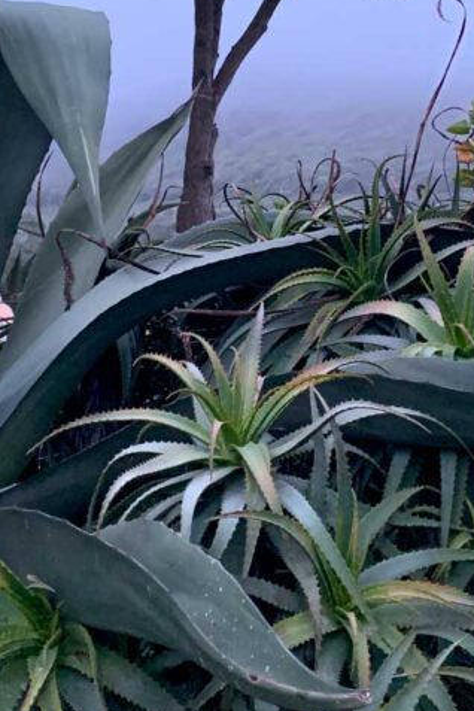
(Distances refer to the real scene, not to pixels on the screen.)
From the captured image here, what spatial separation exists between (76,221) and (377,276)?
1.39 ft

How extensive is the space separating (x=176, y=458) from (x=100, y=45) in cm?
60

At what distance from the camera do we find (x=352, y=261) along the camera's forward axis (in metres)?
1.36

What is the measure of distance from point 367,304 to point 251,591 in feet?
1.36

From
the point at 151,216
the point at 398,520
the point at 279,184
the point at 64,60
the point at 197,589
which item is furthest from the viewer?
the point at 279,184

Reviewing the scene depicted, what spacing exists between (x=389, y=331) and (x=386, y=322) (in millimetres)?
14

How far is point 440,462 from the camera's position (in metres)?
1.09

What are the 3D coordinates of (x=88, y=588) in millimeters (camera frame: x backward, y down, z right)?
(-876, 184, -119)

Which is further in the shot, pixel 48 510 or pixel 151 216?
pixel 151 216

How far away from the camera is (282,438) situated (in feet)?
3.52

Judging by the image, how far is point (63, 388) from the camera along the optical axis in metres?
1.17

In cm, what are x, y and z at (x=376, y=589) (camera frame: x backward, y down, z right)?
(-94, 20, 12)

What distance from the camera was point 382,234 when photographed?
1.43 m

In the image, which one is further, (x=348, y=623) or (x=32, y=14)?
(x=32, y=14)

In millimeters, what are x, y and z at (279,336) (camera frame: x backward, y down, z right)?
(-1358, -26, 53)

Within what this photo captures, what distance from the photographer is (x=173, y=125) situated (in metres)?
1.52

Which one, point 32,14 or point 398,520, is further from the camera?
point 32,14

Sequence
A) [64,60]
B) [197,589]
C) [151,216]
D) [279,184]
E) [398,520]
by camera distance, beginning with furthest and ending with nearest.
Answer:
[279,184], [151,216], [64,60], [398,520], [197,589]

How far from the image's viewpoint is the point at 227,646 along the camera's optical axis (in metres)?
0.74

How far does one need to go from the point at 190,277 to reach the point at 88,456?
22cm

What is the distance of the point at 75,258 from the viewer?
56.9 inches

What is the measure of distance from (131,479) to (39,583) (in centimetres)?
13

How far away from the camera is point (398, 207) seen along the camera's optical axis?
1.43 metres
